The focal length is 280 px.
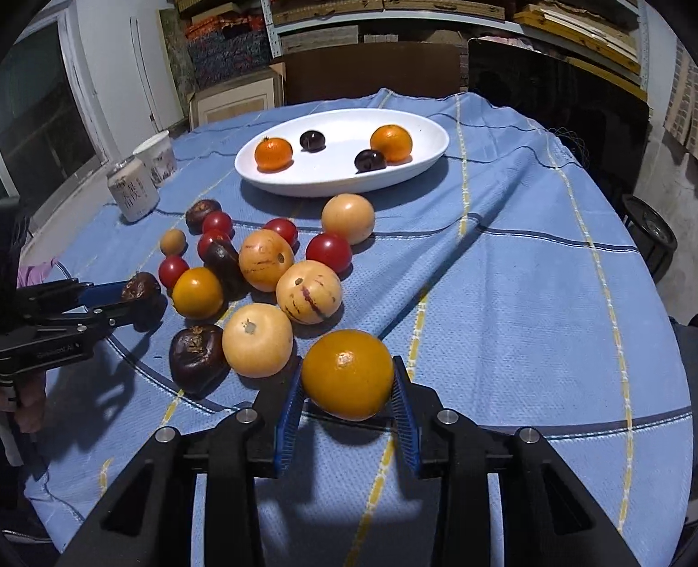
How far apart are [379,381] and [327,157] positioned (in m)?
0.305

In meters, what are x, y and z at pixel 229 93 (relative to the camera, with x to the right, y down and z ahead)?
(-0.648, -1.040, 1.157)

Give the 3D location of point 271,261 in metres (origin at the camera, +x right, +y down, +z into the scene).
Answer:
(-0.050, -0.014, 0.176)

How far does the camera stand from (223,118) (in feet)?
4.089

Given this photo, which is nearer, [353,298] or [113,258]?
[353,298]

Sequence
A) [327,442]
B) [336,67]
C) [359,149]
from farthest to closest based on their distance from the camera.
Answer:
[336,67], [359,149], [327,442]

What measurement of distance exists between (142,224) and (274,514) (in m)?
0.389

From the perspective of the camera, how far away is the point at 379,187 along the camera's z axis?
0.811ft

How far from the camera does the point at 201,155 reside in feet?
1.485

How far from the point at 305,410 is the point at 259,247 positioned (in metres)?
0.105

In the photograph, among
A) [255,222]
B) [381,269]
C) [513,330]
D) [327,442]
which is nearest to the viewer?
[327,442]

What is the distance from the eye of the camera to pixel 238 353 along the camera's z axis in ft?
0.450

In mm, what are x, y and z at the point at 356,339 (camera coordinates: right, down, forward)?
(3, 22, 106)

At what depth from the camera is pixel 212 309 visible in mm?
178

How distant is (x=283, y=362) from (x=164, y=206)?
33.8 centimetres

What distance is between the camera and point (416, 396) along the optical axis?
3.35 inches

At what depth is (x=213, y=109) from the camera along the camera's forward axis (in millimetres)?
1222

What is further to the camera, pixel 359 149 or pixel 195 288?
pixel 359 149

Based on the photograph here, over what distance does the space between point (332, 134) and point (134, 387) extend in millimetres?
400

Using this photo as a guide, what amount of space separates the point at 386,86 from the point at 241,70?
83.9 cm

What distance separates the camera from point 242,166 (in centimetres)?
29.1

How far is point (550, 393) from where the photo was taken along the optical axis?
0.124m

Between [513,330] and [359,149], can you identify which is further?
[359,149]
